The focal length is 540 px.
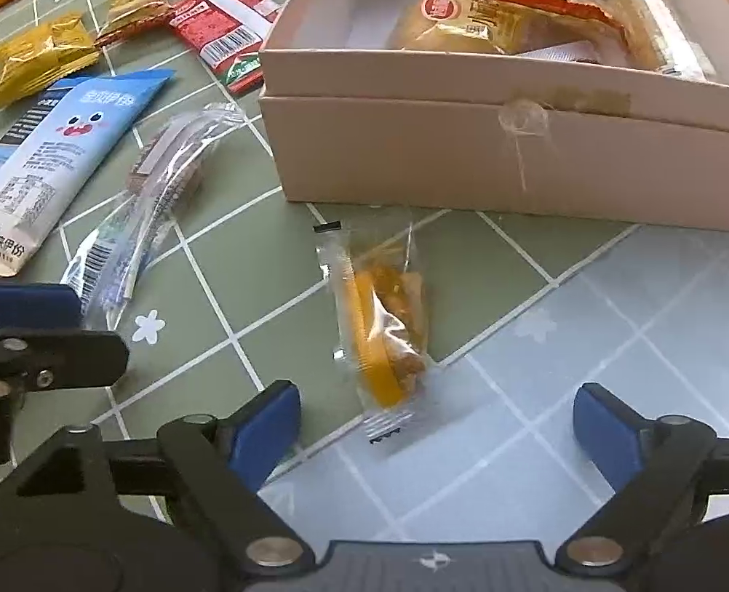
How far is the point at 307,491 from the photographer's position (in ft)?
0.50

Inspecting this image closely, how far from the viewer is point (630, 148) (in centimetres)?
15.7

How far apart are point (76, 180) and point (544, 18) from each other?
8.92 inches

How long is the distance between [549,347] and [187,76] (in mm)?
233

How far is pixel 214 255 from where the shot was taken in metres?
0.20

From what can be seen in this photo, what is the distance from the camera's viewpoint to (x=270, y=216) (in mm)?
207

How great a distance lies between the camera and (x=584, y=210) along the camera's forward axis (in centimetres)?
18.6

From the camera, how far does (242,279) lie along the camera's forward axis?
19.3 centimetres

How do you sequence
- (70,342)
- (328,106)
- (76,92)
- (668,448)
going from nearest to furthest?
(668,448)
(70,342)
(328,106)
(76,92)

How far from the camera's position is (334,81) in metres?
0.16

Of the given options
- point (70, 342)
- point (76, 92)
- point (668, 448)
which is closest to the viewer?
point (668, 448)

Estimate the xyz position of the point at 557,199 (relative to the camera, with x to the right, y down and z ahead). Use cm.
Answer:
(6.9, -3.4, 18.4)

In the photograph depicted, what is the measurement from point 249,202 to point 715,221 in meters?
0.18

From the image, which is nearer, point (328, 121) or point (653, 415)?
point (653, 415)

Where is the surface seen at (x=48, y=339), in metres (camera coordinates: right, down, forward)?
(-0.091, 0.013, 0.137)

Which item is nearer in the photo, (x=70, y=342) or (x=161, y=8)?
(x=70, y=342)

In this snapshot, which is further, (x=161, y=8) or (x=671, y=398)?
(x=161, y=8)

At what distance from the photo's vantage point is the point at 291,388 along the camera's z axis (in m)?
0.13

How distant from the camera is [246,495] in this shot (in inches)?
2.82

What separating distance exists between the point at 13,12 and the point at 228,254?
0.42 metres

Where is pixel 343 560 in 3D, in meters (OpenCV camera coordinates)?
(-0.003, 0.031, 0.058)

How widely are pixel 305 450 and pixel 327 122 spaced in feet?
0.34

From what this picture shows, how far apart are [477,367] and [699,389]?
7.5cm
